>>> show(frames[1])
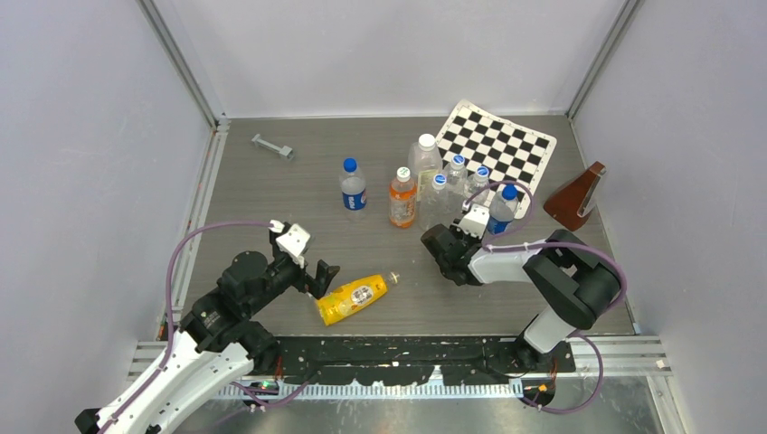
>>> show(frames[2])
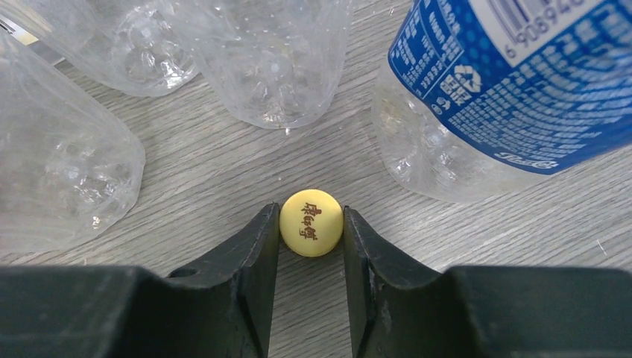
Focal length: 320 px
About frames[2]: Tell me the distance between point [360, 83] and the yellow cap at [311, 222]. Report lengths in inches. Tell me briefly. Around 3.0 inches.
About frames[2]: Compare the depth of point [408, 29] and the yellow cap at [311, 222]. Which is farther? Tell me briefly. The yellow cap at [311, 222] is further away.
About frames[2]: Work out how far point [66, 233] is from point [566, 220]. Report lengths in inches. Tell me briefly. 9.2 inches or so.
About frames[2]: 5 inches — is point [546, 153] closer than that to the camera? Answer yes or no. Yes.
